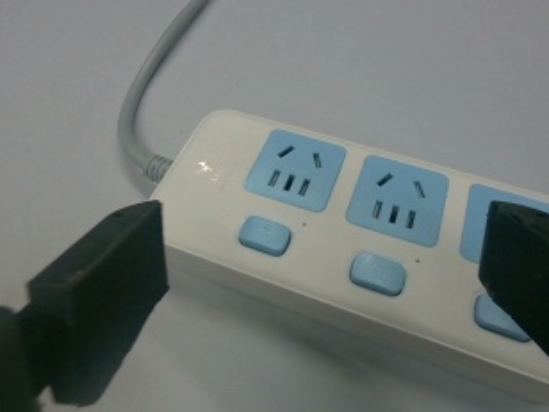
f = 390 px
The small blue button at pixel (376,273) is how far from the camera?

~13.2 centimetres

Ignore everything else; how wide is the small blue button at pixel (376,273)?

~1.2 centimetres

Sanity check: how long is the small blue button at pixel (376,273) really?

~1.7 centimetres

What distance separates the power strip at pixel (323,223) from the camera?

~14.5 centimetres

